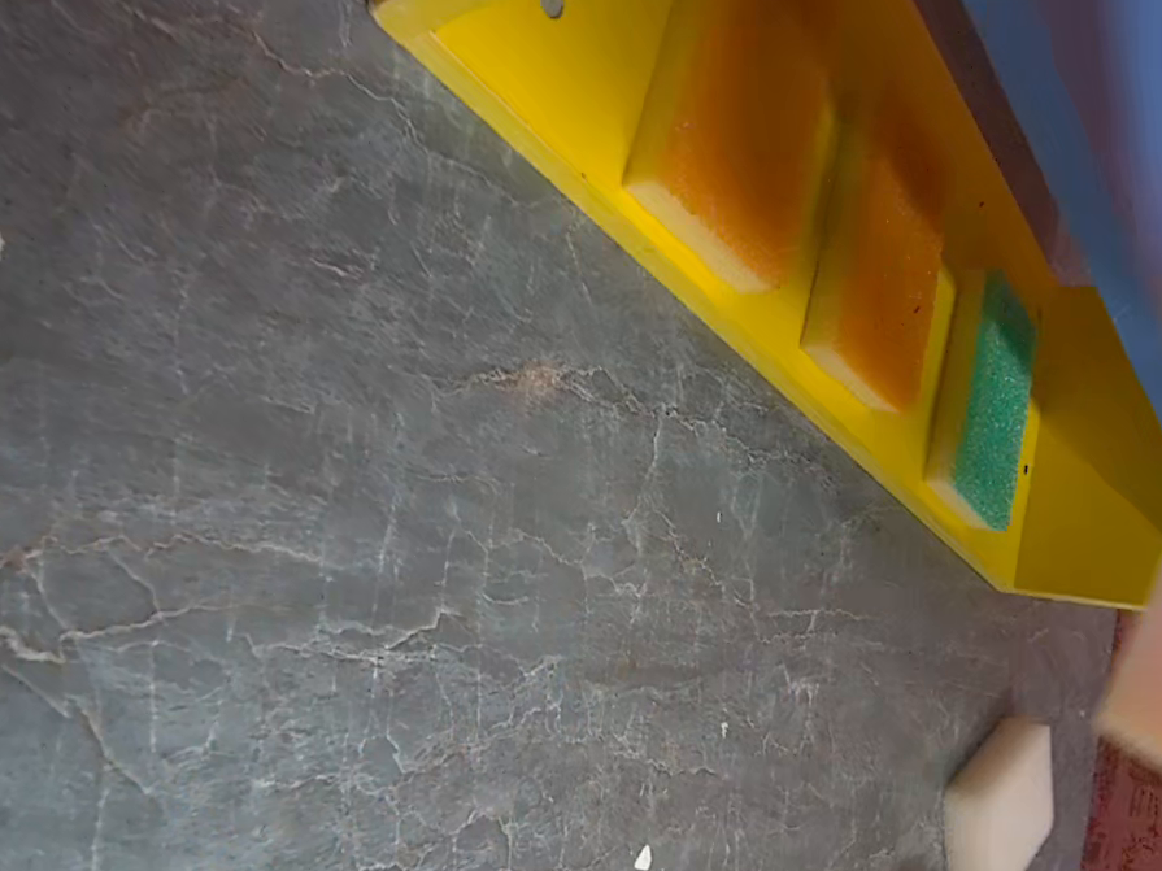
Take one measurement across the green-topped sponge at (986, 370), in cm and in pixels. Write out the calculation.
Physical size ≈ 12.4 cm
Edges: (965, 519), (1001, 275)
Size in the image = √((1001 − 965)² + (519 − 275)²) = 247 px
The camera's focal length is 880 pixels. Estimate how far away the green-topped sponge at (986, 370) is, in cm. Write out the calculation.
Distance from the camera = focal length × physical size / size in the image = 880 × 12.4 / 247 = 44.2 cm
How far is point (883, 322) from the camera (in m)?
0.372
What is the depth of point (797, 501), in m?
0.387
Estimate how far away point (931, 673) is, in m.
0.499
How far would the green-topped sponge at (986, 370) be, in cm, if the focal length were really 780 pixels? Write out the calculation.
Distance from the camera = focal length × physical size / size in the image = 780 × 12.4 / 247 = 39.2 cm
